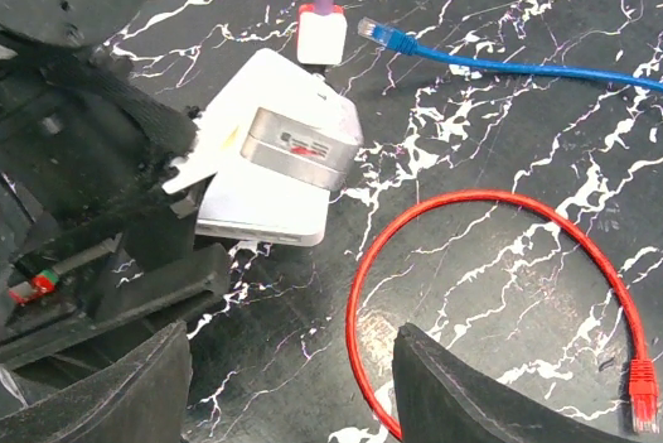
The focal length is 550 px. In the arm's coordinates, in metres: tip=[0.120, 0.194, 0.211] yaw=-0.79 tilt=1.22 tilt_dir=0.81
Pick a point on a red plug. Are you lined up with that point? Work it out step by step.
Red plug: at (643, 389)
Spot straight below the gripper: (306, 401)
Error right in the picture ≈ 0.197 m
Error up in the picture ≈ 0.002 m
Picture right, in the arm's axes = (cos(yaw), sin(yaw)) = (cos(-0.79), sin(-0.79)) = (0.704, -0.710)
Picture up, in the arm's axes = (-sin(yaw), cos(yaw)) = (0.710, 0.704)
Move = error right * picture right + error up * picture up = 0.197 * (0.704, -0.710) + 0.002 * (0.710, 0.704) = (0.140, -0.138) m
New position = tip + move = (0.120, 0.194) + (0.140, -0.138) = (0.260, 0.056) m
Length of the move = sqrt(0.140^2 + (-0.138)^2) = 0.197 m
Lined up (within 0.02 m)? 0.197 >= 0.02, so no
